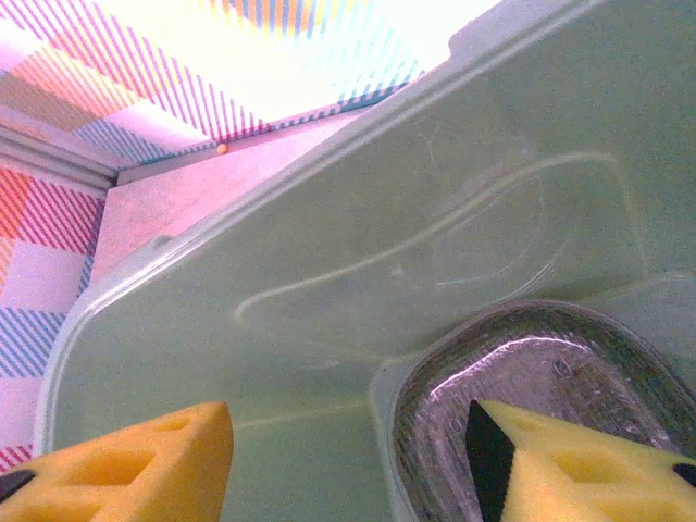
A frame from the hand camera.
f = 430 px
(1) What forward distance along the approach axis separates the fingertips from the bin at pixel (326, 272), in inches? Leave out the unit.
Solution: 2.6
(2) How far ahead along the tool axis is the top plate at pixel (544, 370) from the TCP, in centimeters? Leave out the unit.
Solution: 9.9
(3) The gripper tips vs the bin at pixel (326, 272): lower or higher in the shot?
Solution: lower
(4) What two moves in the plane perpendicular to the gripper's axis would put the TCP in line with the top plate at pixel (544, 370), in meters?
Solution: 0.099 to the right, 0.069 down
